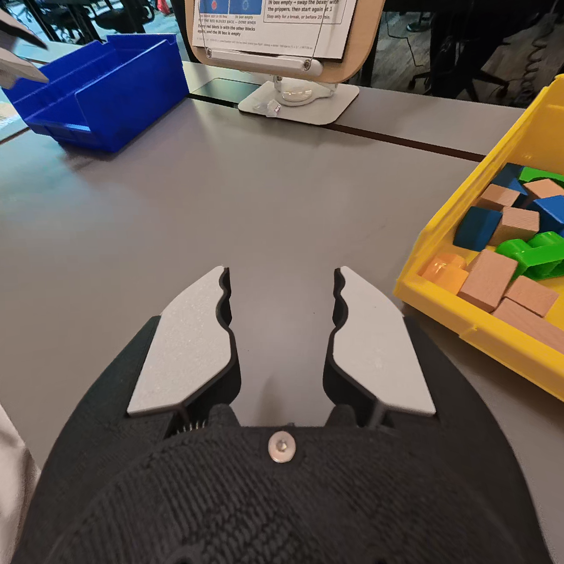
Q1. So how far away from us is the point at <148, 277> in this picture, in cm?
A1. 30.1 centimeters

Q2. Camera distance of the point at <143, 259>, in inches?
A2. 12.5 inches

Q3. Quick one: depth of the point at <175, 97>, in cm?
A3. 55.2 centimeters

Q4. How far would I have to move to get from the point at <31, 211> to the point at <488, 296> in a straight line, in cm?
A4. 65.0 centimeters

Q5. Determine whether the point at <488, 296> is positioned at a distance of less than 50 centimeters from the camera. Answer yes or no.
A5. yes

